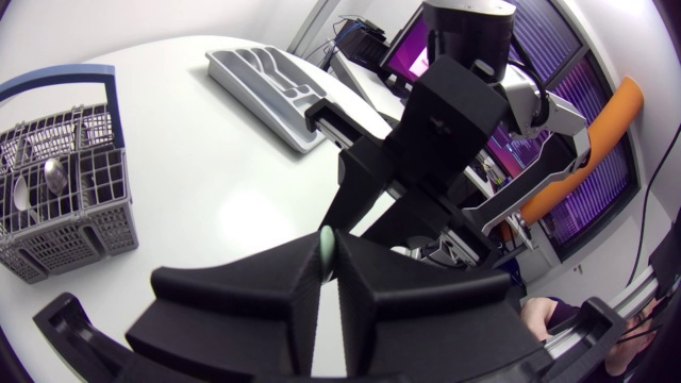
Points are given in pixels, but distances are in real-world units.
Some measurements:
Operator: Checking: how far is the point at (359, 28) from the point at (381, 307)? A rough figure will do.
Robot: 144 centimetres
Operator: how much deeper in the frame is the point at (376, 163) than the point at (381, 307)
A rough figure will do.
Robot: 10 centimetres
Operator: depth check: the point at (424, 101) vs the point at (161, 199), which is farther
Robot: The point at (161, 199)
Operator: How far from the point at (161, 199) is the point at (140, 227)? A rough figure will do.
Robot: 5 centimetres
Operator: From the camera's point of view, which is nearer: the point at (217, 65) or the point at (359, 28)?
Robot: The point at (217, 65)
